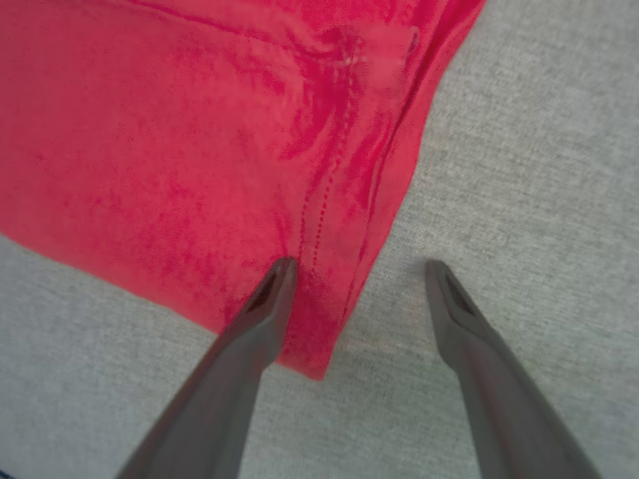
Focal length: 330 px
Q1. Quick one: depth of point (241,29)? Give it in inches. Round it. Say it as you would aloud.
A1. four inches

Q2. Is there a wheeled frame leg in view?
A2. no

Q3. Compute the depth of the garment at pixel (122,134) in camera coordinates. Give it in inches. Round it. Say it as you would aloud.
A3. four inches

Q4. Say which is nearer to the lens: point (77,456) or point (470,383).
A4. point (470,383)

